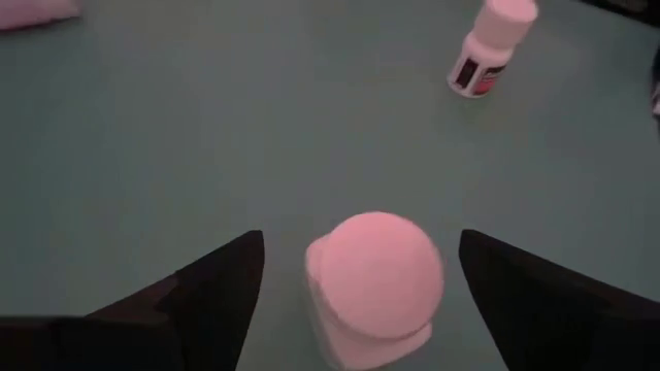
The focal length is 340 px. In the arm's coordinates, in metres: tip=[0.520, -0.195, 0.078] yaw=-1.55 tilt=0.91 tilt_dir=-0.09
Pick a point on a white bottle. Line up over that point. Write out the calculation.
White bottle: at (507, 15)
Spot straight below the gripper: (333, 302)
Offset right in the image: about 0.099 m
Offset up in the image: about 0.157 m
Image right, in the arm's axes = (cos(yaw), sin(yaw)) = (cos(-1.55), sin(-1.55)) = (0.021, -1.000)
Image up, in the arm's axes = (-sin(yaw), cos(yaw)) = (1.000, 0.021)
Move = offset right * image right + offset up * image up = 0.099 * (0.021, -1.000) + 0.157 * (1.000, 0.021) = (0.159, -0.096) m
Goal = tip + move = (0.520, -0.195) + (0.159, -0.096) = (0.679, -0.291) m
Distance to move = sqrt(0.159^2 + (-0.096)^2) = 0.186 m
Already lined up (within 0.02 m)? 0.186 >= 0.02, so no
